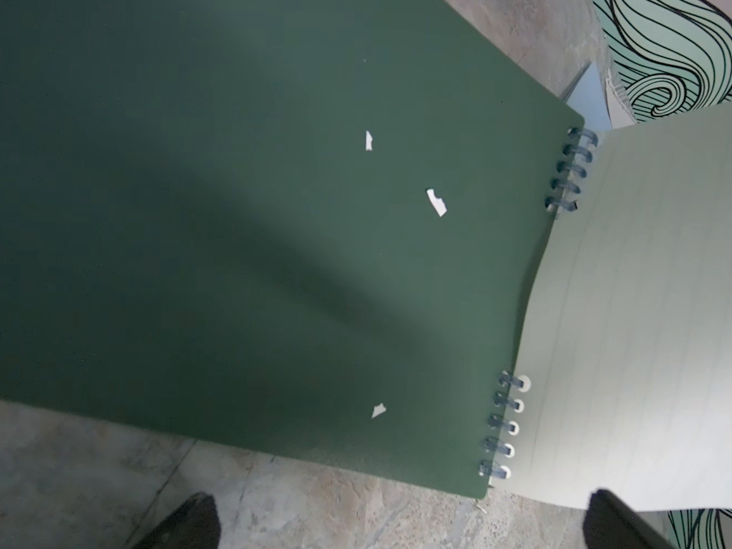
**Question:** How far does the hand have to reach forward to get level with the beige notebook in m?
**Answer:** 0.057 metres.

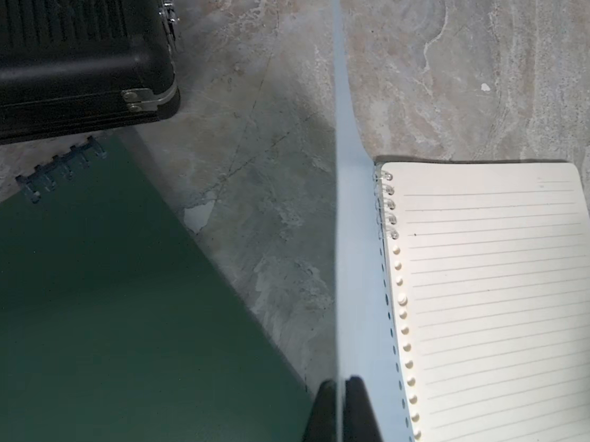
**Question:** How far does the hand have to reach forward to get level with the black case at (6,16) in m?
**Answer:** 0.114 metres.

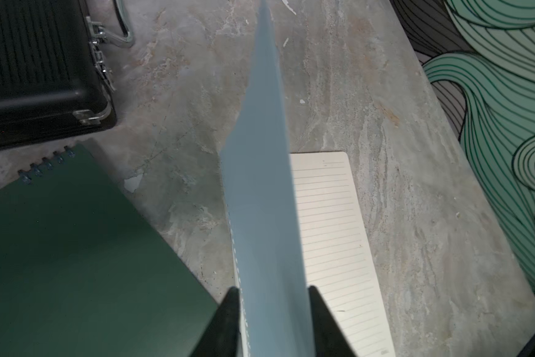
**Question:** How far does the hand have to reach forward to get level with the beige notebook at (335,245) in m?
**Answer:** 0.138 metres.

